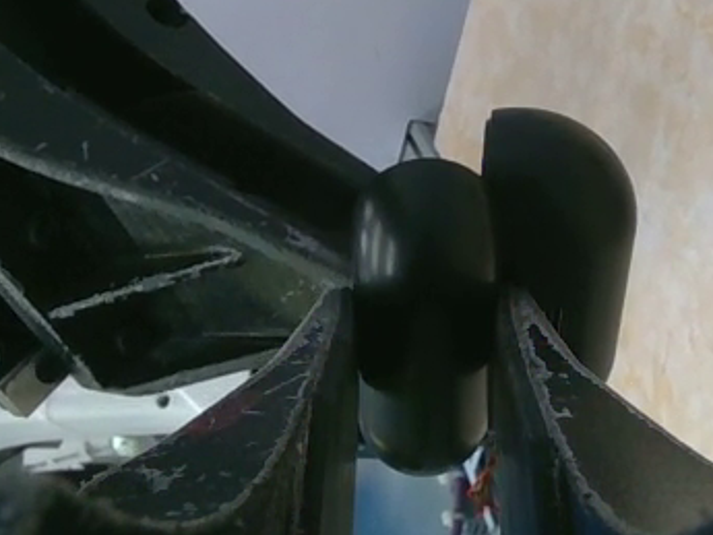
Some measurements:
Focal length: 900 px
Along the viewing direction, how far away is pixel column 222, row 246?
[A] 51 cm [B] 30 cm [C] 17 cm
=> C
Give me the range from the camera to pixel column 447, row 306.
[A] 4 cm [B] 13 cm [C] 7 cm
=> B
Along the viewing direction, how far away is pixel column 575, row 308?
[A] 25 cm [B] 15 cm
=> B
